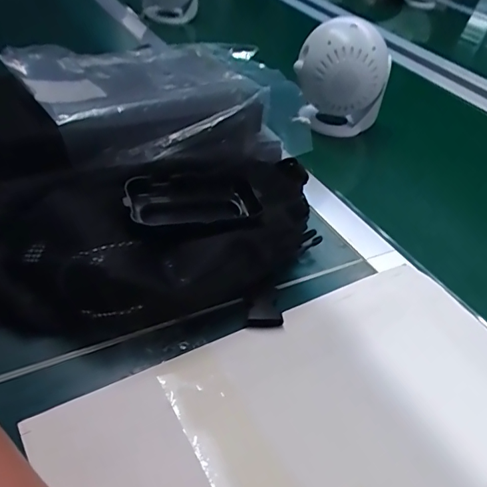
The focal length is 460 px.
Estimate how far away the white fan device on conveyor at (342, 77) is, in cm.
59.7
